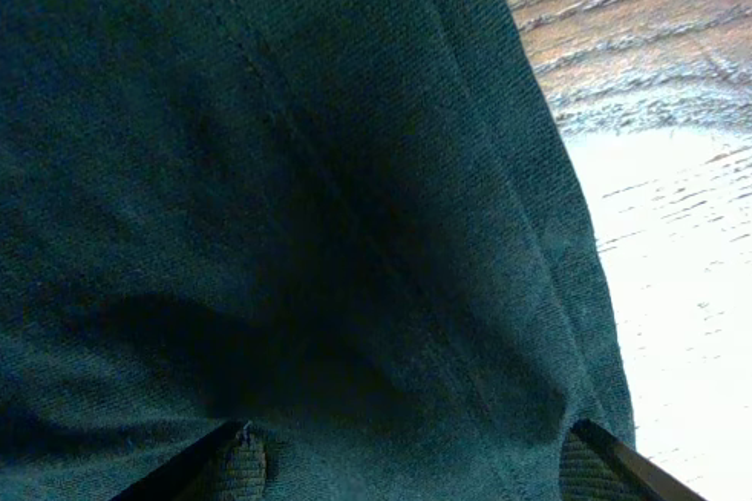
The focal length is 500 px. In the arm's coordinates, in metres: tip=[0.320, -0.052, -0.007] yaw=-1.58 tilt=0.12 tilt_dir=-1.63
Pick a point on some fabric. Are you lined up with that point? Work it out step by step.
Fabric: pixel (259, 225)
Where the gripper would land: (408, 437)
Offset right in the picture ~ -0.023 m
Offset up in the picture ~ 0.043 m
Picture right, in the arm's axes = (cos(yaw), sin(yaw)) = (cos(-1.58), sin(-1.58)) = (-0.009, -1.000)
Picture up, in the arm's axes = (-sin(yaw), cos(yaw)) = (1.000, -0.009)
Move = offset right * picture right + offset up * picture up = -0.023 * (-0.009, -1.000) + 0.043 * (1.000, -0.009) = (0.043, 0.023) m
Target = tip + move = (0.320, -0.052) + (0.043, 0.023) = (0.363, -0.029) m
Distance to move = sqrt(0.043**2 + 0.023**2) = 0.049 m
Lined up (within 0.02 m)? 0.049 >= 0.02, so no
